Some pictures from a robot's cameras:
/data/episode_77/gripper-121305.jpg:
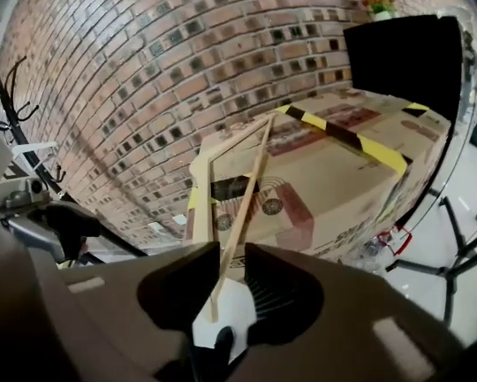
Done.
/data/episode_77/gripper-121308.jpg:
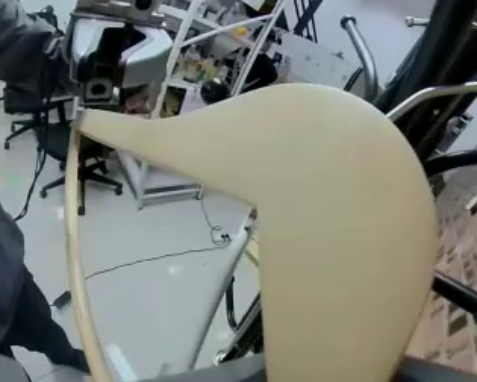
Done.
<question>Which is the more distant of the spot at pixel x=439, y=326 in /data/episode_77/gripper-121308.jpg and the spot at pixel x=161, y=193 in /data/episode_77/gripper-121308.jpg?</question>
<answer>Of the spot at pixel x=439, y=326 in /data/episode_77/gripper-121308.jpg and the spot at pixel x=161, y=193 in /data/episode_77/gripper-121308.jpg, the one with the larger depth is the spot at pixel x=161, y=193 in /data/episode_77/gripper-121308.jpg.</answer>
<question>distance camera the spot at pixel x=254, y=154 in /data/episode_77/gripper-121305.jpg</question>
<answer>The spot at pixel x=254, y=154 in /data/episode_77/gripper-121305.jpg appears at a camera distance of 24.8 cm.</answer>
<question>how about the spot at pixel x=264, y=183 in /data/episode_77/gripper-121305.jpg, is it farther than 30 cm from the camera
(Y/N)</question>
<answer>N</answer>
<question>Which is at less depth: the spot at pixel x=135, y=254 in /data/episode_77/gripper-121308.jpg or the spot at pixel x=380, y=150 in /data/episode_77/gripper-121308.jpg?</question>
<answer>The nearer to the camera, of the spot at pixel x=135, y=254 in /data/episode_77/gripper-121308.jpg and the spot at pixel x=380, y=150 in /data/episode_77/gripper-121308.jpg, is the spot at pixel x=380, y=150 in /data/episode_77/gripper-121308.jpg.</answer>
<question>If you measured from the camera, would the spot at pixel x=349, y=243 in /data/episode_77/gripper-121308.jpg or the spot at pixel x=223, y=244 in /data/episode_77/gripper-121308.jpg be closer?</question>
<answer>The nearer to the camera, of the spot at pixel x=349, y=243 in /data/episode_77/gripper-121308.jpg and the spot at pixel x=223, y=244 in /data/episode_77/gripper-121308.jpg, is the spot at pixel x=349, y=243 in /data/episode_77/gripper-121308.jpg.</answer>
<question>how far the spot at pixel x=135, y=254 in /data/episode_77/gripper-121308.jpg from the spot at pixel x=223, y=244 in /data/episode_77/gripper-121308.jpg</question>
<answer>The distance of the spot at pixel x=135, y=254 in /data/episode_77/gripper-121308.jpg from the spot at pixel x=223, y=244 in /data/episode_77/gripper-121308.jpg is about 69.8 cm.</answer>
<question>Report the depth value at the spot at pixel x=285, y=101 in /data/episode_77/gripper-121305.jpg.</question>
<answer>The camera depth at the spot at pixel x=285, y=101 in /data/episode_77/gripper-121305.jpg is 41.5 cm.</answer>
